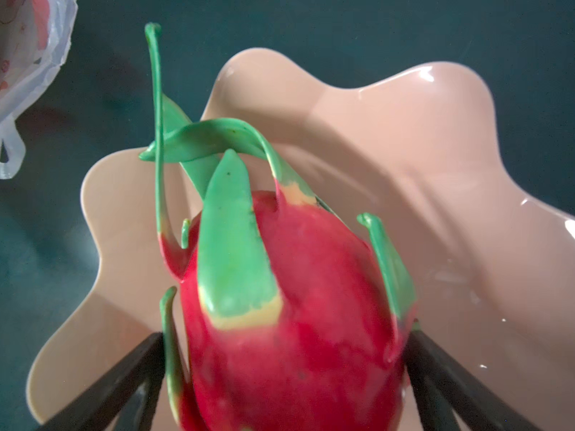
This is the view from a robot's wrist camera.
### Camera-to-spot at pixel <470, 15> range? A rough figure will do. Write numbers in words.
Nineteen centimetres.

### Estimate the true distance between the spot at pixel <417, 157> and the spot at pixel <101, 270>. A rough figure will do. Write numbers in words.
Nineteen centimetres.

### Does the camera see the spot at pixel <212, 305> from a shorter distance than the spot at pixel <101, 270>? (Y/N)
Y.

